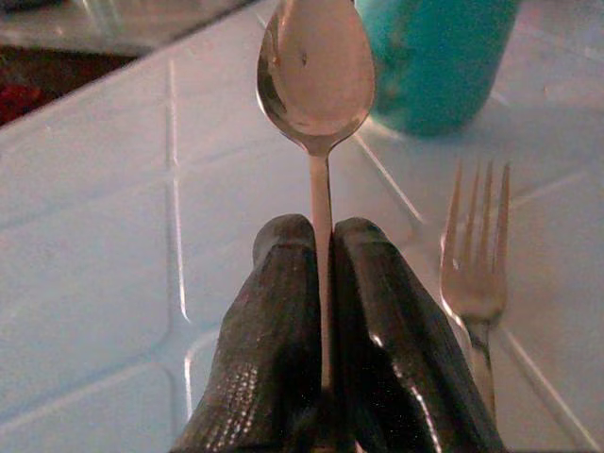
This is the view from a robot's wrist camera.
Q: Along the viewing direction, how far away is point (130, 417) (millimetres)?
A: 113 mm
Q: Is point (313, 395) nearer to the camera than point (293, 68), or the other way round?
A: point (313, 395)
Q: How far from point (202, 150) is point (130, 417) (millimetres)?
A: 162 mm
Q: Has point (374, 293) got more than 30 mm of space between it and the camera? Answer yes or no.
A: yes
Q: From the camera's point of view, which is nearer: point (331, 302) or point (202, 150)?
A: point (331, 302)
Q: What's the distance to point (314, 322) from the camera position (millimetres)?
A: 63 mm
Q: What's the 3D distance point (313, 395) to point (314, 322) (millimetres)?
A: 12 mm
